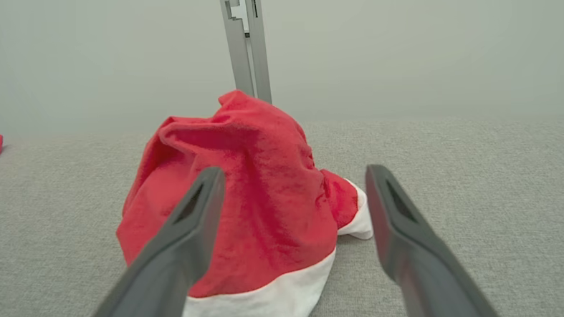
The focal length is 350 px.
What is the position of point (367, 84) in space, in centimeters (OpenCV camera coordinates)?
(18.2, -15.5, 73.8)

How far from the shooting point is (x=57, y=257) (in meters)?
0.288

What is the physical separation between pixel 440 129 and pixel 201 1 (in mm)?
527

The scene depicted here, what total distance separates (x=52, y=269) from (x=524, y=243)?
0.358 m

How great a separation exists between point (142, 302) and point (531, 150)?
16.25 inches

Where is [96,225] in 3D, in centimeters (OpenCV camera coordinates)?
(-16.5, 6.0, 31.7)

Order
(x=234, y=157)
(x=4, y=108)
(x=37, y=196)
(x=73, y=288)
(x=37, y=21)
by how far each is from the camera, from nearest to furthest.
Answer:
(x=234, y=157)
(x=73, y=288)
(x=37, y=196)
(x=37, y=21)
(x=4, y=108)

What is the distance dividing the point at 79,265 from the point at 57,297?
28 millimetres

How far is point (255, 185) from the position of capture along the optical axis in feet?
0.635

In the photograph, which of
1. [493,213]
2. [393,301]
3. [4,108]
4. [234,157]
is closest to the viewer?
[234,157]

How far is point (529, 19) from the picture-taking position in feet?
2.098

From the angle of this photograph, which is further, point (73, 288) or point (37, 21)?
point (37, 21)

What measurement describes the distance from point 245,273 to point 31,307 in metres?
0.174

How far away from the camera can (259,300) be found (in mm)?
193

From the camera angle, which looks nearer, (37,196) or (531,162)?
(531,162)

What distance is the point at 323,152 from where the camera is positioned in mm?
389

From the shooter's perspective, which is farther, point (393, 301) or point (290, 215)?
point (393, 301)

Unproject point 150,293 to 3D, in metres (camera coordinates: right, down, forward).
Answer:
(-0.025, 0.025, 0.067)

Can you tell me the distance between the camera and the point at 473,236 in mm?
266

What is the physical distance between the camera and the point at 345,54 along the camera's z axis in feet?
2.341

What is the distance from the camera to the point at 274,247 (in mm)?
207

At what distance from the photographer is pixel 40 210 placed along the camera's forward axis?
345 millimetres
